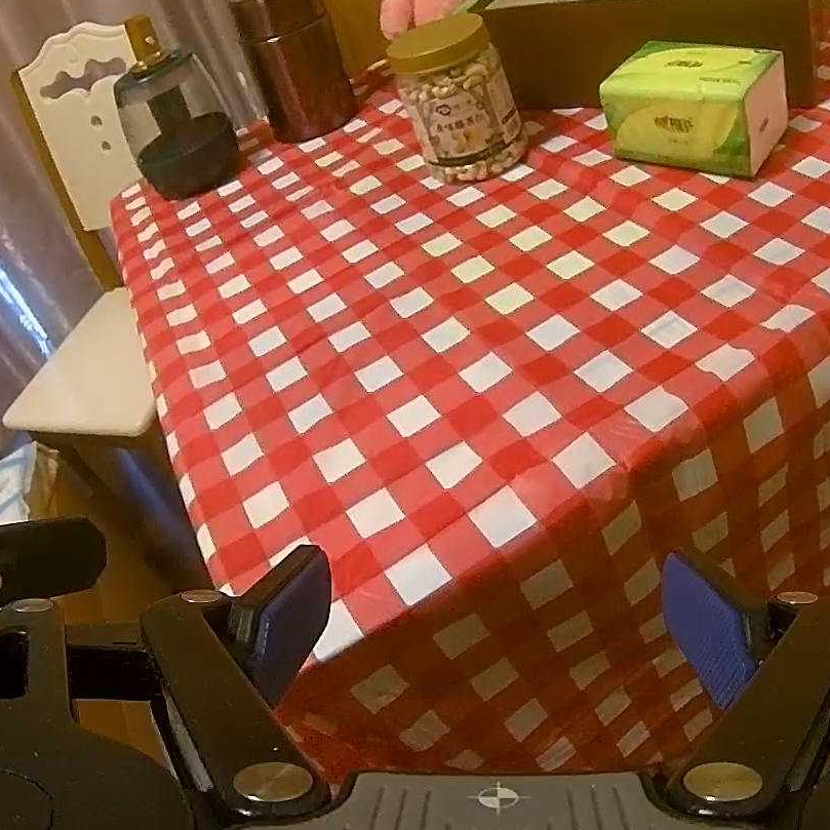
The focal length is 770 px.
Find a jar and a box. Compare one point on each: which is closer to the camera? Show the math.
Jar: pixel (449, 77), depth: about 63.4 cm
Box: pixel (683, 105), depth: about 57.2 cm
Compare the depths: 57.2 < 63.4
Closer to the camera: box
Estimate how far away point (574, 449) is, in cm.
43.0
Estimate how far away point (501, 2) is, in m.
0.780
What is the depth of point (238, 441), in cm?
51.0
